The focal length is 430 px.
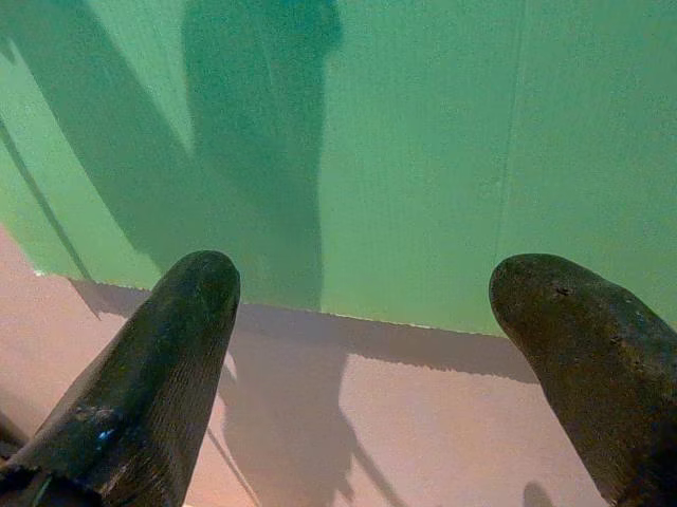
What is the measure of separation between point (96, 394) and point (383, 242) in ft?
0.40

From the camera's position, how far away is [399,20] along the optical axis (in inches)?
4.74

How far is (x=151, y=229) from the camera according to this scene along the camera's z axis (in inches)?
8.28

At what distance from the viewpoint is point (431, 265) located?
167mm

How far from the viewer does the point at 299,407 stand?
0.938 ft

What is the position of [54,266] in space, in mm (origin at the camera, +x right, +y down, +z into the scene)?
(-176, 11, 264)

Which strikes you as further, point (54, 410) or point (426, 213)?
point (426, 213)

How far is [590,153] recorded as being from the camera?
0.405 feet

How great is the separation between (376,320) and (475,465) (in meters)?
0.14

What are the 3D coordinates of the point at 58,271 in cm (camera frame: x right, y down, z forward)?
(-17.4, 1.5, 26.6)

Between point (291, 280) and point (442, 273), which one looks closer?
point (442, 273)

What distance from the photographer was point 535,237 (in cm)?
14.4

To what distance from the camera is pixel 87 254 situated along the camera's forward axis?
0.24 meters

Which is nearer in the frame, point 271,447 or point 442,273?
point 442,273

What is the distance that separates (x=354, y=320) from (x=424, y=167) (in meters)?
0.10

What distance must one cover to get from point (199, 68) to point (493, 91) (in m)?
0.10

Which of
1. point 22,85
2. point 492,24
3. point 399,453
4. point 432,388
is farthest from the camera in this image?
point 399,453

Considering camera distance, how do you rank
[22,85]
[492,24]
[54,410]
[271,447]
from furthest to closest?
[271,447] > [22,85] > [492,24] > [54,410]

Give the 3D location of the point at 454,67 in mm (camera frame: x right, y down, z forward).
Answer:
(33, -52, 123)

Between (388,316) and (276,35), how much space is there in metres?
0.12

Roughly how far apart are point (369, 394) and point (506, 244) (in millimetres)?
139

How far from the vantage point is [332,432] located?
29.2 cm

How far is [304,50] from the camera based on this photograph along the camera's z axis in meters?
0.13
